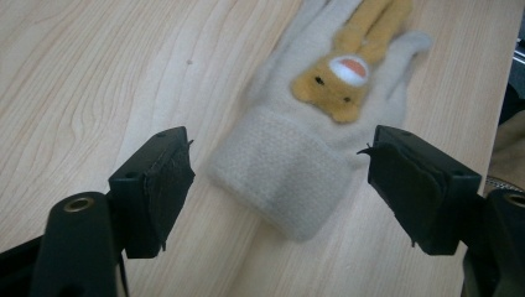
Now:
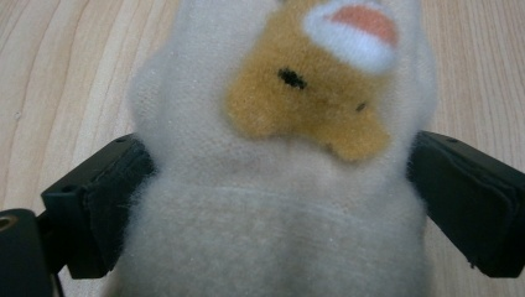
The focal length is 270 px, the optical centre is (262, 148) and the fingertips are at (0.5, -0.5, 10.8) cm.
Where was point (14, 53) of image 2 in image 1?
[190, 26]
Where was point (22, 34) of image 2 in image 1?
[195, 16]
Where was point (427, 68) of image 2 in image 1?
[401, 97]
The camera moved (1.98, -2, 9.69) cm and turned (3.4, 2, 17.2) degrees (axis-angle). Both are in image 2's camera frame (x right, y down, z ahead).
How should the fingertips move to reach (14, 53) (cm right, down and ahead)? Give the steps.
Match in image 1: (190, 26)
Lens distortion: small
Without the rotation = (190, 26) rotated by (-3.4, -2, -17.2) degrees = (151, 71)
Shift in x = 151 - 14 = 137 px
Pixels from centre = 151 - 262 = -111 px
Depth = (focal length × move right - pixels from centre × move ahead) / shift = (270 × 1.98 - (-111) × 9.69) / 137 = (534.6 - (-1075.59)) / 137 = 1610.19 / 137 = 11.8 cm
Right of the camera ≈ -11.0 cm
Down from the camera ≈ -4.2 cm
Offset = (right, down, depth) - fingertips = (-11.0, -4.2, 11.8) - (0.5, -0.5, 10.8) = (-11.5, -3.7, 1.0) cm
If I closed now, would that point be between the fingertips? no
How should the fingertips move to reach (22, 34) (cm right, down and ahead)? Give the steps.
Match in image 1: (195, 16)
Lens distortion: small
Without the rotation = (195, 16) rotated by (-3.4, -2, -17.2) degrees = (153, 60)
Shift in x = 153 - 22 = 131 px
Pixels from centre = 153 - 262 = -109 px
Depth = (focal length × move right - pixels from centre × move ahead) / shift = (270 × 1.98 - (-109) × 9.69) / 131 = (534.6 - (-1056.21)) / 131 = 1590.81 / 131 = 12.1 cm
Right of the camera = (x - centre x) × depth / focal length = (22 - 262) × 12.1 / 270 = -10.8 cm
Down from the camera = (y - centre y) × depth / focal length = (34 - 148) × 12.1 / 270 = -5.1 cm
Offset = (right, down, depth) - fingertips = (-10.8, -5.1, 12.1) - (0.5, -0.5, 10.8) = (-11.3, -4.6, 1.3) cm
If I closed now, would that point be between the fingertips? no
